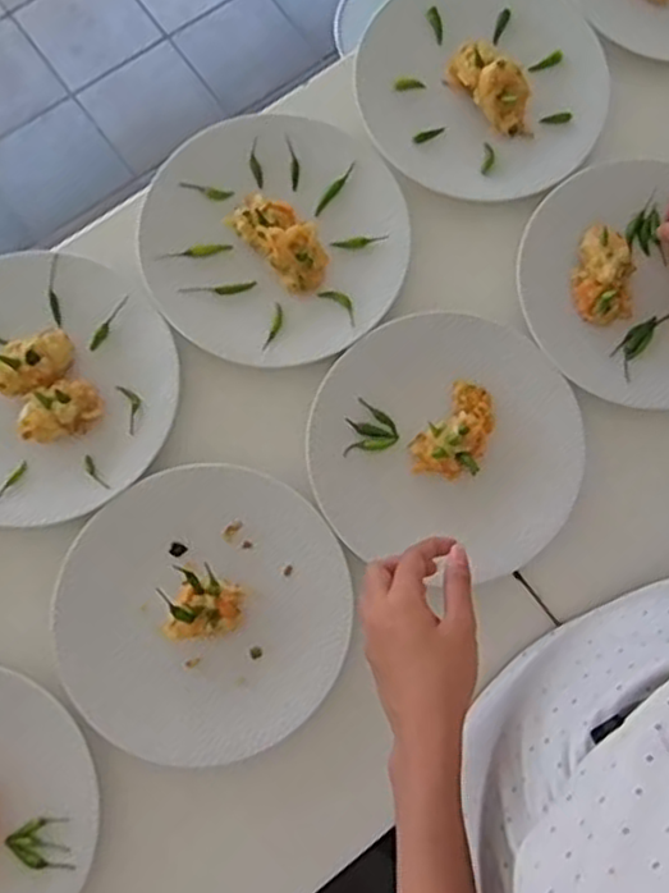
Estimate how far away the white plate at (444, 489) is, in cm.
61.9
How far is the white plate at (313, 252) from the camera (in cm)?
62.9
